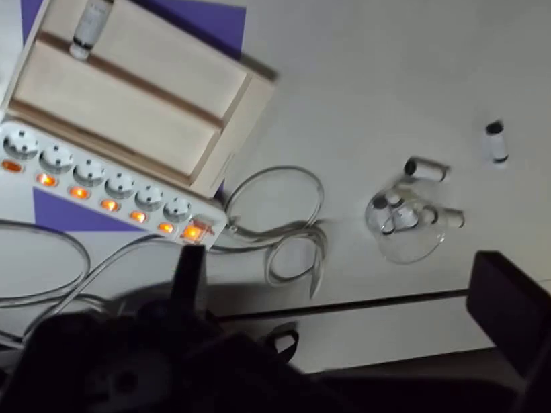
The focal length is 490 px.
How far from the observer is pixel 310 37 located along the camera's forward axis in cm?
65.4

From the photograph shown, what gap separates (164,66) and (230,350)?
57.2 centimetres

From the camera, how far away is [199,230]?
2.278ft

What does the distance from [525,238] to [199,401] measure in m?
1.000

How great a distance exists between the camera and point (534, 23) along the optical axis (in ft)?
2.447

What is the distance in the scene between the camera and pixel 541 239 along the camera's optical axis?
98.3 cm

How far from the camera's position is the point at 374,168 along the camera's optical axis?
0.784 meters

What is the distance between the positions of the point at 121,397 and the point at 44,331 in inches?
0.97

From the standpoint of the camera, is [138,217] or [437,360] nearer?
[138,217]

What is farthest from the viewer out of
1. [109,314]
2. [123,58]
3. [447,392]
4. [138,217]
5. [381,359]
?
[381,359]

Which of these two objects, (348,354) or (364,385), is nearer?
(364,385)

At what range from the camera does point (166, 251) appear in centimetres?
74.3

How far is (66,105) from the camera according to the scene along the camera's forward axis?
595 mm

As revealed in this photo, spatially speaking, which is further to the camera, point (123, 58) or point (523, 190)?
point (523, 190)

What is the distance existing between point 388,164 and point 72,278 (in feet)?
1.689

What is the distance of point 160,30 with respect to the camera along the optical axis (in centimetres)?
59.0

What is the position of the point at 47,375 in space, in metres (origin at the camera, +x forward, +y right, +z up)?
(0.089, -0.042, -0.031)

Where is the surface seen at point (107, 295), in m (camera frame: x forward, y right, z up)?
(0.750, -0.260, -0.138)

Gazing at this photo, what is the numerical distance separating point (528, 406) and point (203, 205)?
2.024 feet

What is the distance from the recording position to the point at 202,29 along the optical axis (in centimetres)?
60.8

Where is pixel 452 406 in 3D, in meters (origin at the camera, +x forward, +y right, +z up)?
(0.090, 0.032, -0.036)

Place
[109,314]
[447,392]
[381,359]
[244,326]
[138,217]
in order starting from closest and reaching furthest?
[447,392]
[138,217]
[109,314]
[244,326]
[381,359]

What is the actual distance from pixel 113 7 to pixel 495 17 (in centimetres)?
52.6
